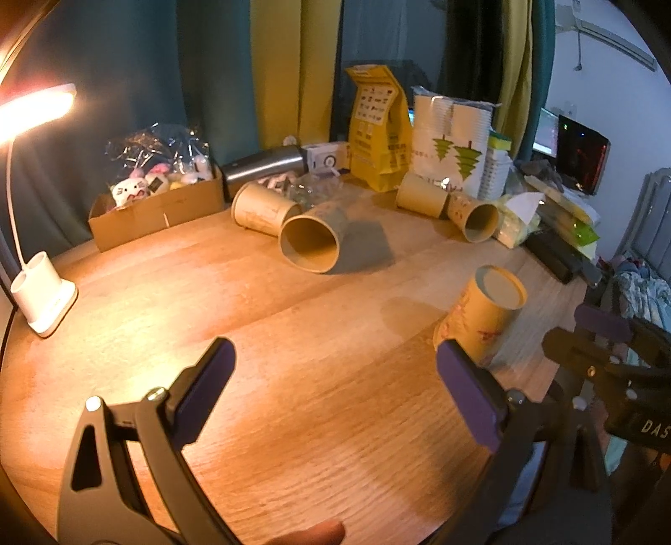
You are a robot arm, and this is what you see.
<question>Give me the depth of the spot at [200, 308].</question>
<answer>25.3 centimeters</answer>
<question>Estimate the real-world distance between the spot at [416, 470] and the spot at [322, 431].</question>
<answer>7.9 centimeters</answer>
<question>what depth is the spot at [416, 470] at</question>
<answer>14.1 centimeters</answer>
<question>Could you tell me how far apart the spot at [200, 308] and the spot at [194, 421] really are?</question>
<answer>20.9 centimeters</answer>
